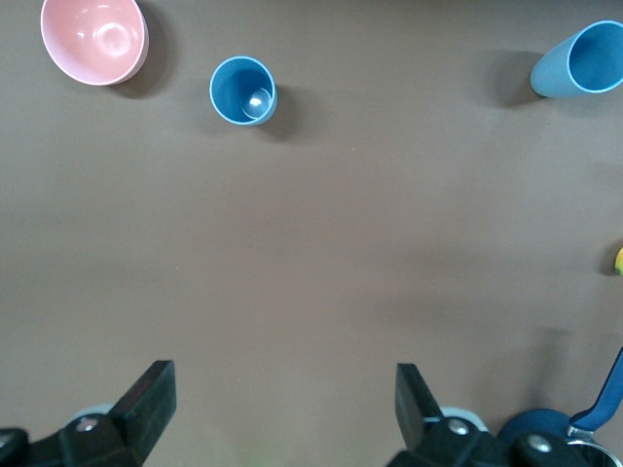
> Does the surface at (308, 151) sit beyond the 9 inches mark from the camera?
yep
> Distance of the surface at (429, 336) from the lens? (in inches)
24.6
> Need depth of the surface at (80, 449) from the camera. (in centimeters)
9.5
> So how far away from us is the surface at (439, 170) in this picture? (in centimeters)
56.8
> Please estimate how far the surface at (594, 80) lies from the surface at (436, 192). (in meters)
0.241
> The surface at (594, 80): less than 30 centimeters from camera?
nope
